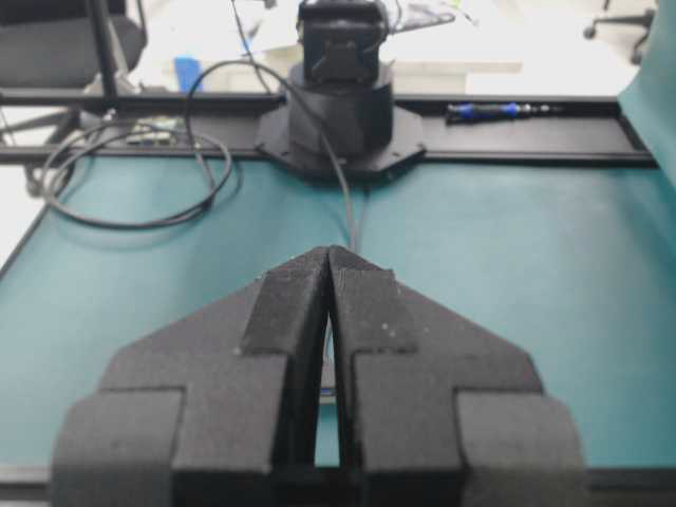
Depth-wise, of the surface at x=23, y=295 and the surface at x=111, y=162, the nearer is the surface at x=23, y=295.
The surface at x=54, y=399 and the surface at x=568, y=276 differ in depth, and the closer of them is the surface at x=54, y=399.
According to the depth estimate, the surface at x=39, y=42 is 195.8 cm from the camera.
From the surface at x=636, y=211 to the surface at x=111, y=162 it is 64.6 cm.
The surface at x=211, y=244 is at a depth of 71.7 cm.
